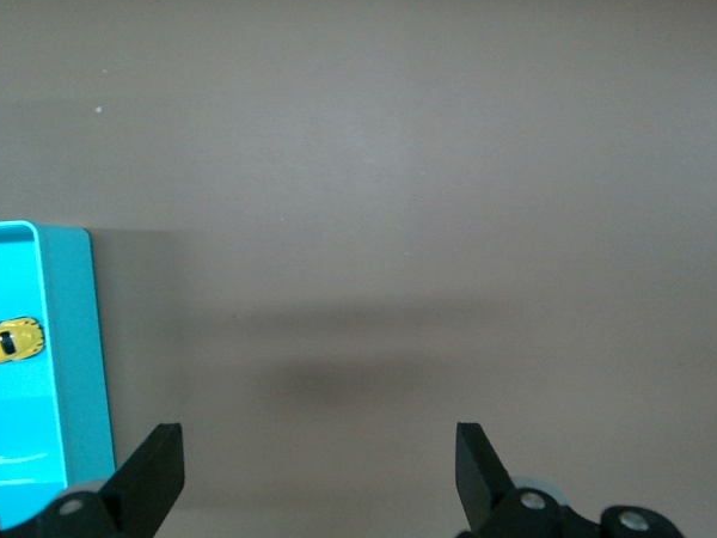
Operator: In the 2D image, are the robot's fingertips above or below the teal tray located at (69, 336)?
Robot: Below.
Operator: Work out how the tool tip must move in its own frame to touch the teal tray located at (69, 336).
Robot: Left 10.8 in; down 1.8 in; forward 11.7 in.
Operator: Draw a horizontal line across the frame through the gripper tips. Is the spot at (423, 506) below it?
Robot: Yes.
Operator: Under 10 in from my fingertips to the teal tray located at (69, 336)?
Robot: No.
